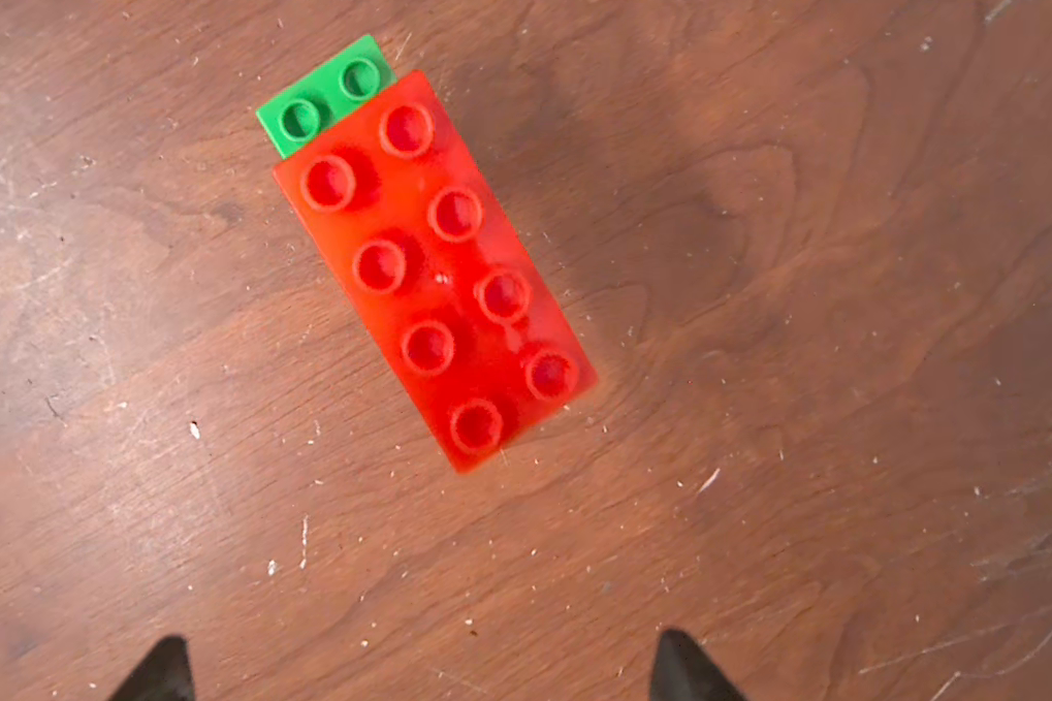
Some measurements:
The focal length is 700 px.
What's the actual width across the red studded plastic brick at column 389, row 195? Measure in millimetres. Number only.
31
Longest side of the red studded plastic brick at column 389, row 195 — how long? Measure in millimetres. Number only.
61
What distance separates the red studded plastic brick at column 389, row 195 from the camera? Measure in millimetres. Number only.
122
